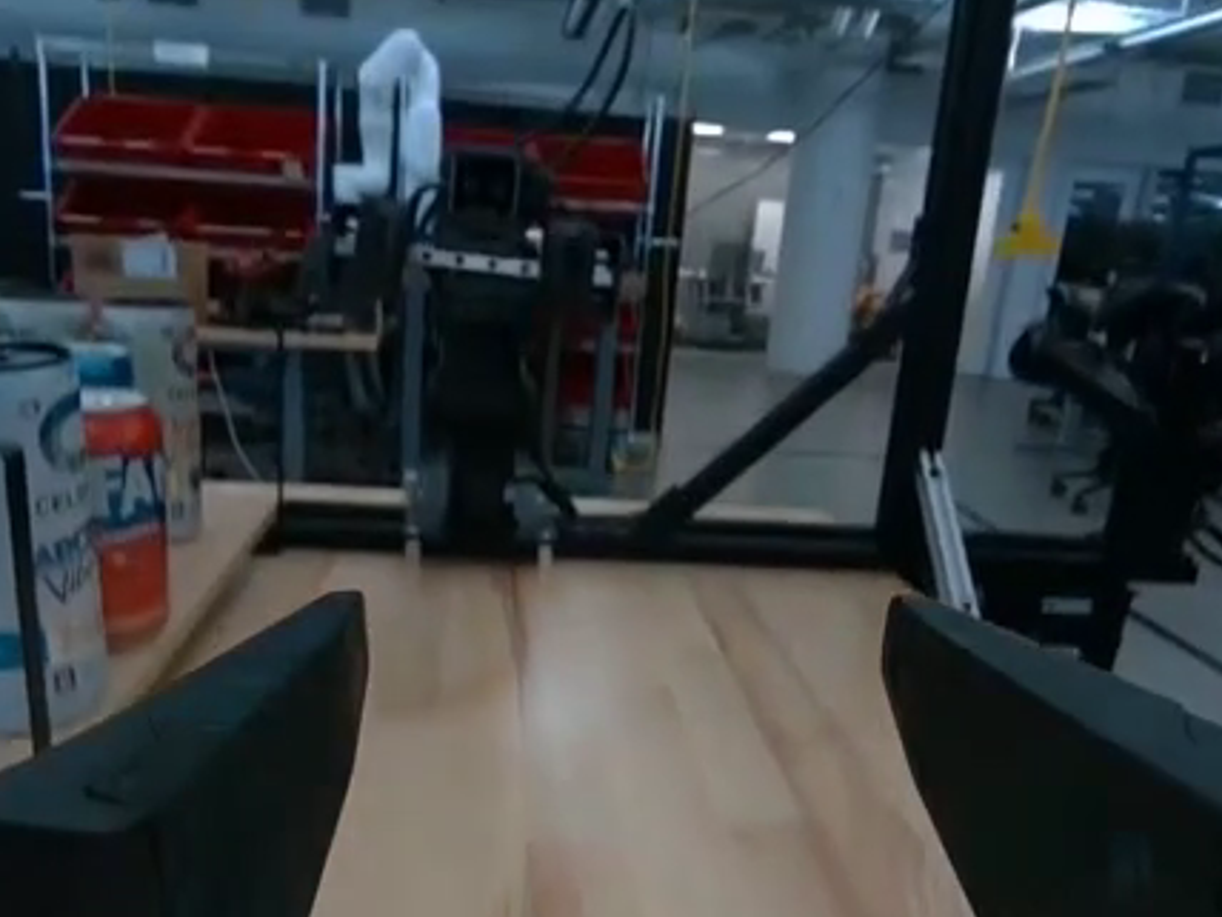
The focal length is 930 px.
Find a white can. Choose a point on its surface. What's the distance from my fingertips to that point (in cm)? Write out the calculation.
Where the fingertips would meet: at (652, 648), depth ≈ 11.0 cm
White can: at (155, 329), depth ≈ 58.4 cm
Forward = object depth − fingertip depth = 58.4 − 11.0 = 47.4 cm
Right of the fingertips ≈ -27.0 cm
Down from the fingertips ≈ -11.8 cm
Total distance = √(forward² + right² + down²) = √(47.4² + (-27.0)² + (-11.8)²) = 55.8 cm
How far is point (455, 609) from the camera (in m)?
0.651
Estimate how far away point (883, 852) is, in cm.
42.2
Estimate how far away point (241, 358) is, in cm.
339.2
